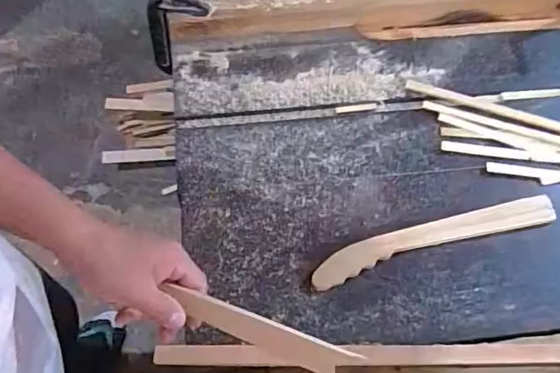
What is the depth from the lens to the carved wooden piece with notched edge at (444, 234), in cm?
63.3
